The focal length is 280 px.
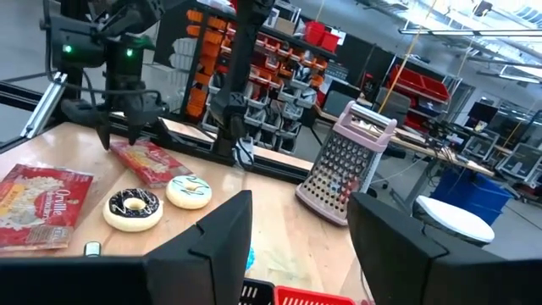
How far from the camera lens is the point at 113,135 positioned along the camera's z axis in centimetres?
63.6

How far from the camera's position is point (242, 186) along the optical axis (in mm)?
634

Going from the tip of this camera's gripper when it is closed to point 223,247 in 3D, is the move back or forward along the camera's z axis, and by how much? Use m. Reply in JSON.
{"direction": "back", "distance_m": 0.043}

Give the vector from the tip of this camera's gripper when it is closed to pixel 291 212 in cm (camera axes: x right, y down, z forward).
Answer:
(3.4, 11.0, 49.9)

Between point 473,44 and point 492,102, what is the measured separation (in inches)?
41.05

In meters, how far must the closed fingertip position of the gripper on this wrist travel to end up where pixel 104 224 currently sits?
0.398

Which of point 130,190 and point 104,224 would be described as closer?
point 104,224

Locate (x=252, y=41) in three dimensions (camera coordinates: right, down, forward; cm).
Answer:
(-4.1, -24.3, 59.1)

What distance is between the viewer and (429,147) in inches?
100.26

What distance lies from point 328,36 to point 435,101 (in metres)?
3.134

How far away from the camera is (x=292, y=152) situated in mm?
2542

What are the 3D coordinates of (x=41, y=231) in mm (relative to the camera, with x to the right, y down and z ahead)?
(-291, 98, 342)

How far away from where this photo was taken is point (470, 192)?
2708 mm

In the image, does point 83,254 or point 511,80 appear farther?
point 511,80

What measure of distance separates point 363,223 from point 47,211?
0.441 m

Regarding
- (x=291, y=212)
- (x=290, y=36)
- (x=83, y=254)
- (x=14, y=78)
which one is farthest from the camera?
(x=14, y=78)

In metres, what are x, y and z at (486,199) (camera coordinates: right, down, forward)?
(2.161, 0.457, 2.724)

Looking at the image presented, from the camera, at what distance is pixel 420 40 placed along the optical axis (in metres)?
4.596

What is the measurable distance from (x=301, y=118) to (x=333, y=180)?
181.6 centimetres

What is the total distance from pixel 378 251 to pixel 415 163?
3.890m

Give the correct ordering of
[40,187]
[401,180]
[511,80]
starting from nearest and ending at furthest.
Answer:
[40,187]
[401,180]
[511,80]

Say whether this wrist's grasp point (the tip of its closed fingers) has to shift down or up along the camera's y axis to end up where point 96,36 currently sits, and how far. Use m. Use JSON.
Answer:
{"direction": "up", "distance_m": 0.202}

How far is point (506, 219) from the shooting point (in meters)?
3.774

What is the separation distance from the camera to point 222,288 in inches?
2.65

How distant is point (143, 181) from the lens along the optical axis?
1.696 ft

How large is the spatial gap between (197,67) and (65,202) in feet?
7.757

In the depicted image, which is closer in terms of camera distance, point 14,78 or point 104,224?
point 104,224
